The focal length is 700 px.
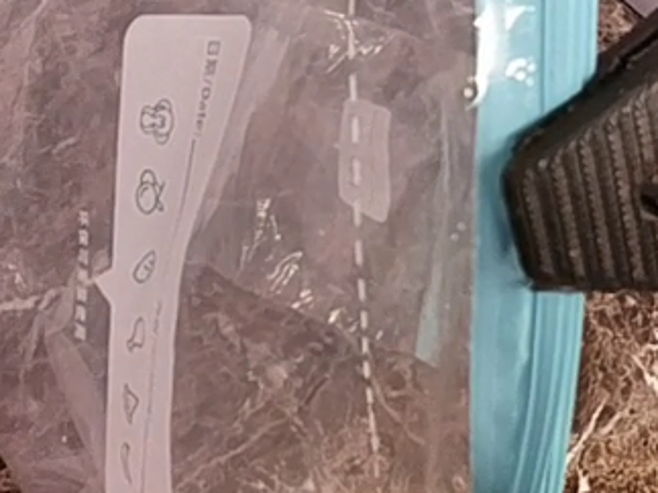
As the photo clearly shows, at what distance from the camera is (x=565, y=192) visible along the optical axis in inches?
2.90

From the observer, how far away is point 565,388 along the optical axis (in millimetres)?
88

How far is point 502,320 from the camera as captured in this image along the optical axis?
8.4 centimetres

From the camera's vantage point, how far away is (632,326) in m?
0.365

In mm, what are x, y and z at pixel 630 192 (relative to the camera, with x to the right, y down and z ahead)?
(33, -6, 72)

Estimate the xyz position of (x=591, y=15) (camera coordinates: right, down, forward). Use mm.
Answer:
(30, -26, 72)

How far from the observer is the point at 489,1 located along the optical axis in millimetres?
72

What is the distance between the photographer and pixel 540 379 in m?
0.086

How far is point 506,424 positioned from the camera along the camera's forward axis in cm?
8.8

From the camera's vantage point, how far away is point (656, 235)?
7.4cm

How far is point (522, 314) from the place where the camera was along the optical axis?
8.3 cm
